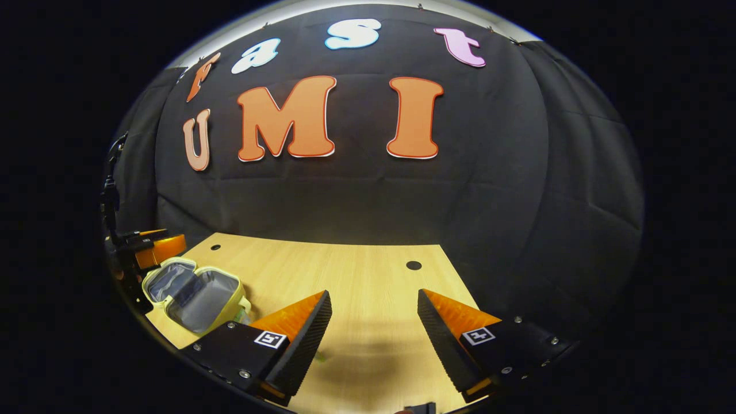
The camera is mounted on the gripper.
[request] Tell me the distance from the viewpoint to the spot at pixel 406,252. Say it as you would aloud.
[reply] sixty-eight centimetres
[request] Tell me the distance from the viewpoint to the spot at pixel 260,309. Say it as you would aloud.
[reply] thirty-seven centimetres
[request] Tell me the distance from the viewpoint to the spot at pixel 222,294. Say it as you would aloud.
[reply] thirty-six centimetres
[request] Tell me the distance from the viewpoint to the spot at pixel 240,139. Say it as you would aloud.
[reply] fifty-one centimetres
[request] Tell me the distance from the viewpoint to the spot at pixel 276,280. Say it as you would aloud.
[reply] fifty centimetres
